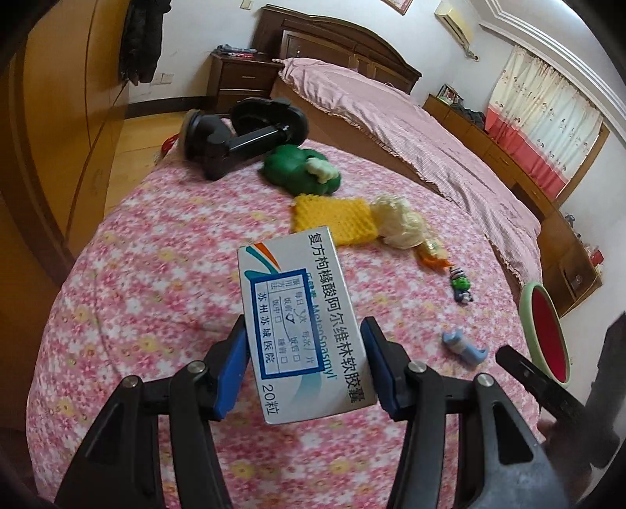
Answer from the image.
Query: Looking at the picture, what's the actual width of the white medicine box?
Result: Close to 4.8 centimetres.
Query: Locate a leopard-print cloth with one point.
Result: I'd need a view that shows the leopard-print cloth, and this one doesn't.
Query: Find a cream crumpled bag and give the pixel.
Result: [399, 226]
